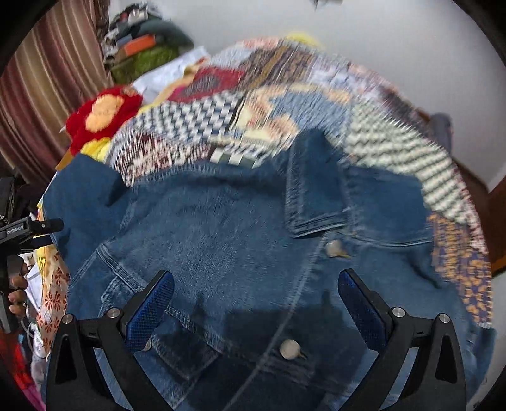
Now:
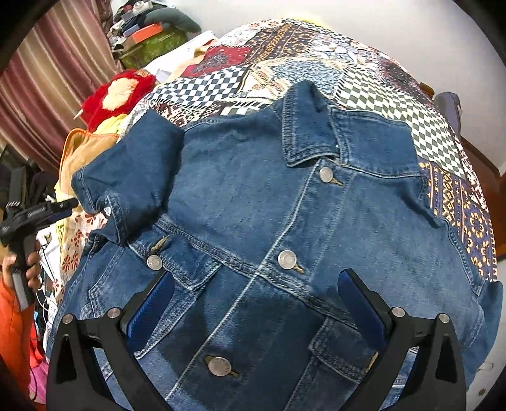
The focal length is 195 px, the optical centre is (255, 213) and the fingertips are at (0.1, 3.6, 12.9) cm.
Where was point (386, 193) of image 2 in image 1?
[395, 263]
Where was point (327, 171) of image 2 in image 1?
[336, 244]
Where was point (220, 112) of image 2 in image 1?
[210, 155]
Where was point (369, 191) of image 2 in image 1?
[378, 263]
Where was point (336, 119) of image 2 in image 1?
[346, 178]
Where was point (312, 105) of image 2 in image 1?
[323, 163]
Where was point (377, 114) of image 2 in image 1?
[388, 168]
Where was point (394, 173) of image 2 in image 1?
[405, 241]
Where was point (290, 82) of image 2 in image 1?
[293, 124]
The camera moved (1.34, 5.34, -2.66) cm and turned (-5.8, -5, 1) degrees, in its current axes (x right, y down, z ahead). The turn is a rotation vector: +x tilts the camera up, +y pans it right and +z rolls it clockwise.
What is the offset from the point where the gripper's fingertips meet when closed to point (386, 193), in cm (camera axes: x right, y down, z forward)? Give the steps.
Match in image 1: (395, 263)
Lens distortion: too large to triangulate
Depth ~ 17.4 cm
Right of the camera ~ 14.1 cm
Down from the camera ~ -2.2 cm
From the fingertips = (right, down, depth) - fingertips = (14.1, -2.2, 17.4) - (0.1, 3.6, 12.9) = (14.0, -5.8, 4.5) cm
Between the fingers? no
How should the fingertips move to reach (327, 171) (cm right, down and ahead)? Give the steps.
Match in image 1: (336, 244)
Lens distortion: too large to triangulate
Depth ~ 18.9 cm
Right of the camera ~ 7.5 cm
Down from the camera ~ -4.4 cm
From the fingertips = (right, down, depth) - fingertips = (7.5, -4.4, 18.9) - (0.1, 3.6, 12.9) = (7.4, -8.0, 6.0) cm
Between the fingers? no
